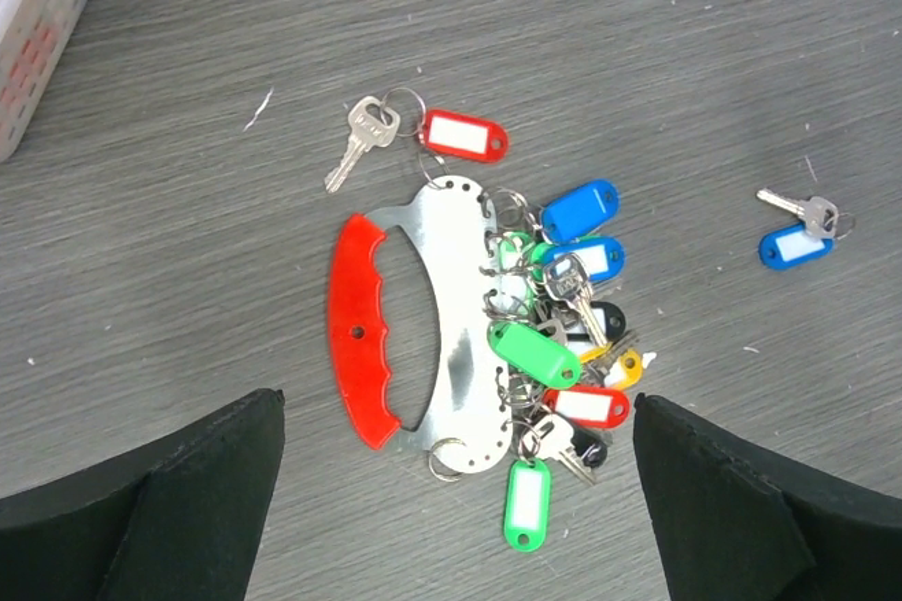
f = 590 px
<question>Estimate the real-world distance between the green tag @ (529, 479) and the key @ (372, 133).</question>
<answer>about 0.194 m</answer>
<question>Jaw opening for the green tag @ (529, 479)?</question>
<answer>about 0.023 m</answer>
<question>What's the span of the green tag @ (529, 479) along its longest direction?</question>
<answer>about 0.046 m</answer>
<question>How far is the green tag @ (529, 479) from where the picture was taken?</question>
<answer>about 0.307 m</answer>
